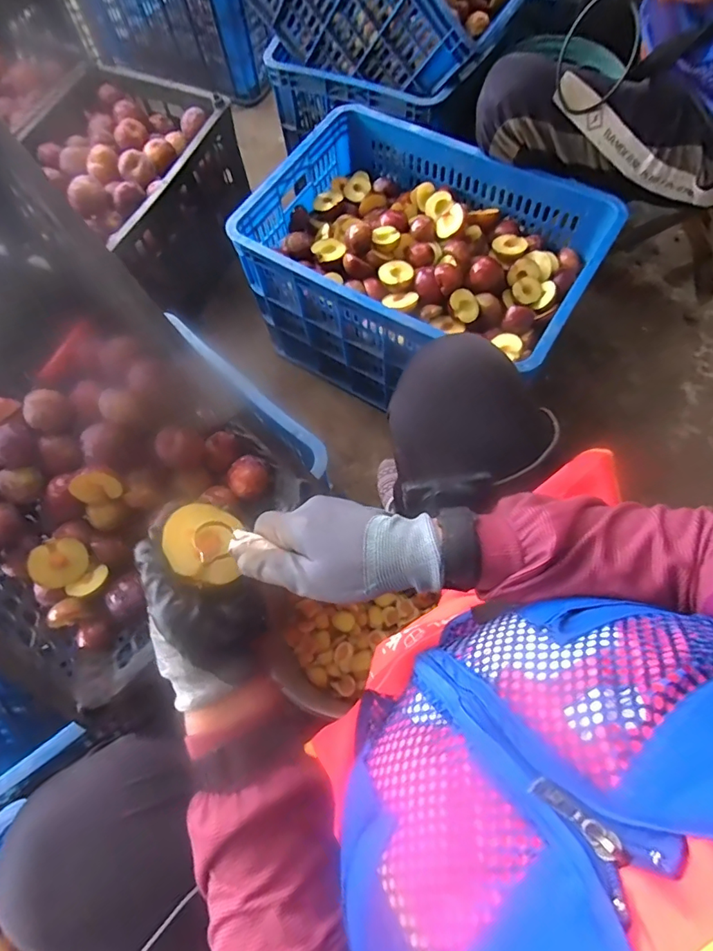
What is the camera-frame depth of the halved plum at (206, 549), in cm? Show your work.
Opposite edges: (201, 502), (201, 585)
True size across the line of sight: about 6.2 cm
Size in pixels = 585 - 502 = 83 px
Focal length: about 490 px
Depth = focal length * true size / size in pixels = 490 * 6.2 / 83 = 36.6 cm
